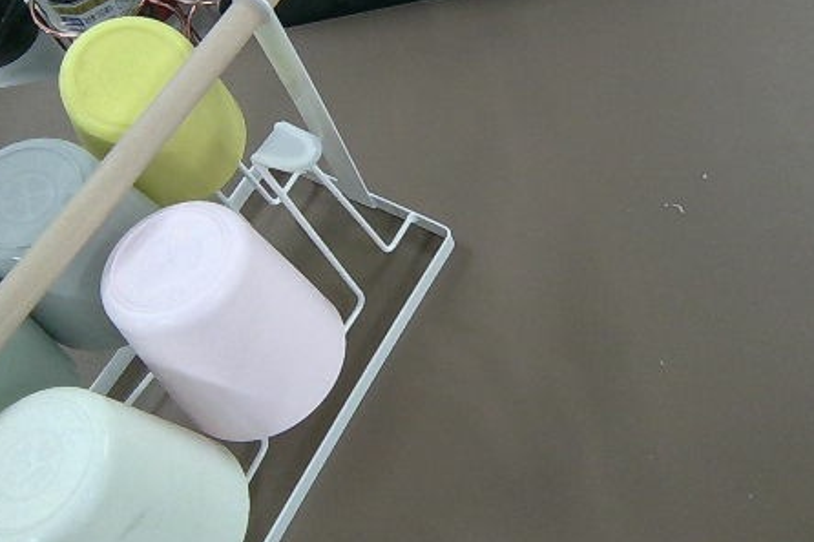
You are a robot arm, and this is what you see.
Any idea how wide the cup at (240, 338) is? I'd estimate 6.3 cm.
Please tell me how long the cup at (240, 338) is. 10.0 cm, roughly.
